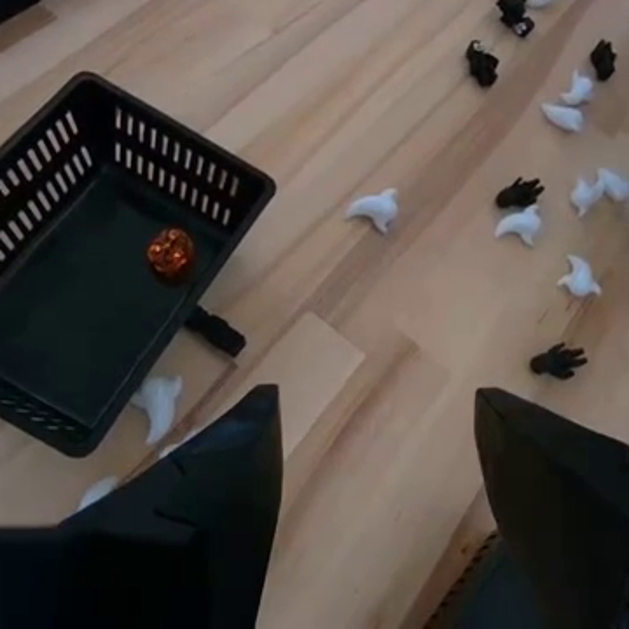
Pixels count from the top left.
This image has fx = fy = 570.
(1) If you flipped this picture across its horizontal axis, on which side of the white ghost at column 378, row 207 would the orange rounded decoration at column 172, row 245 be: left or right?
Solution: left
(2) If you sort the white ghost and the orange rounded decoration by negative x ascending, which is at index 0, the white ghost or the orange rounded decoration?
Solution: the white ghost
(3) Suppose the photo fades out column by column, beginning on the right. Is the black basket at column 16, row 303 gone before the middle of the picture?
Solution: no
